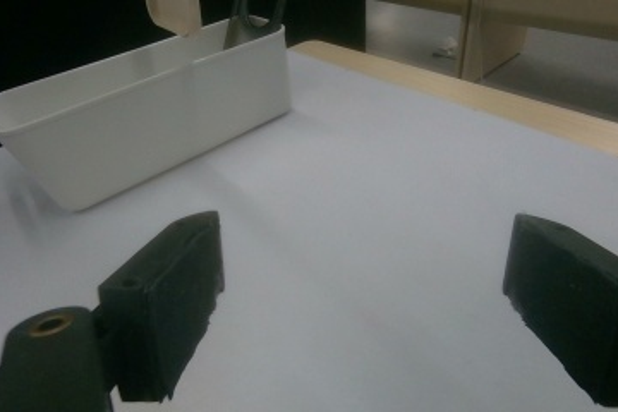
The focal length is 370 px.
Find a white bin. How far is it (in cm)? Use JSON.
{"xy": [100, 124], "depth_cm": 31.6}
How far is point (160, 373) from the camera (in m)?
0.07
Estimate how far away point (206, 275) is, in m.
0.09
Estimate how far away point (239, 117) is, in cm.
40.3
